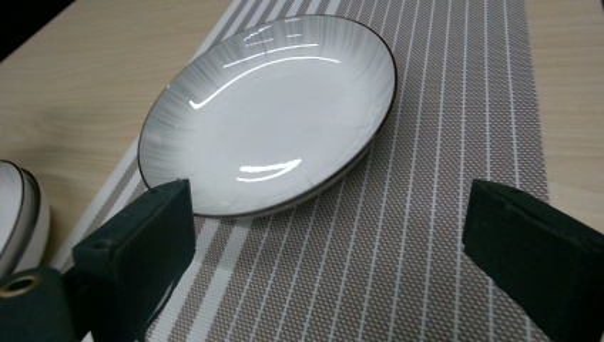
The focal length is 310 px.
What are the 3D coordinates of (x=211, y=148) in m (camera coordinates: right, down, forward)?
(-0.069, -0.017, 0.237)

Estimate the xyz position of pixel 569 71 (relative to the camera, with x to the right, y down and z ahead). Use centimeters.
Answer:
(15.9, -5.9, 18.3)

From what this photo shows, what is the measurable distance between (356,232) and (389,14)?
0.205m

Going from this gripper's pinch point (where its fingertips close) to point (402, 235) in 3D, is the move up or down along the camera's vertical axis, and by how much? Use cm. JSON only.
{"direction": "down", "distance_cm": 2.7}

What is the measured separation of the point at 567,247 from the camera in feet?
0.196

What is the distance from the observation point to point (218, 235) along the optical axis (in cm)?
19.2

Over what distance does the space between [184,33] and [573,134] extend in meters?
0.388

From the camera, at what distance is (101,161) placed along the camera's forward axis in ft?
0.906

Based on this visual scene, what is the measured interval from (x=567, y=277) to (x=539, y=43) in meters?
0.204

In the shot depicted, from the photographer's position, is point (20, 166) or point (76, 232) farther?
point (20, 166)

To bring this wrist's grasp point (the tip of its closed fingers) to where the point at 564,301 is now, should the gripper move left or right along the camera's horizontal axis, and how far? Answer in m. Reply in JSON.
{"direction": "right", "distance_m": 0.044}

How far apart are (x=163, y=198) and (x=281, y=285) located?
0.104m

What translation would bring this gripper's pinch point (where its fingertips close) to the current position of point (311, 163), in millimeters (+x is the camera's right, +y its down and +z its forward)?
(-2, -11, 89)

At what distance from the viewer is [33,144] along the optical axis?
1.095 feet

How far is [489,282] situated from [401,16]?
223 mm

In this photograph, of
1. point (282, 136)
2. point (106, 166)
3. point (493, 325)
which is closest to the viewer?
point (493, 325)

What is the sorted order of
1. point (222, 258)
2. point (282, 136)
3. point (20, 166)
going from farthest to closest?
point (20, 166)
point (282, 136)
point (222, 258)

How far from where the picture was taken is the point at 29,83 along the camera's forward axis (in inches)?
17.39

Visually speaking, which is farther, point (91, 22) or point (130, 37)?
point (91, 22)

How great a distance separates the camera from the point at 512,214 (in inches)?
2.82

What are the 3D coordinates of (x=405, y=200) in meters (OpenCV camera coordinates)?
(0.057, 0.016, 0.169)

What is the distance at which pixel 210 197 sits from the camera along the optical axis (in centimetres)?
20.6

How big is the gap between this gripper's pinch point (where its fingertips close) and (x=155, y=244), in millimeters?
60

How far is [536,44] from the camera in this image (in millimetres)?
201

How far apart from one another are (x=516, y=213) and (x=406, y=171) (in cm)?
10.8

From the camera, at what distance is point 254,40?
26.4 cm

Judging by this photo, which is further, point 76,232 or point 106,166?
point 106,166
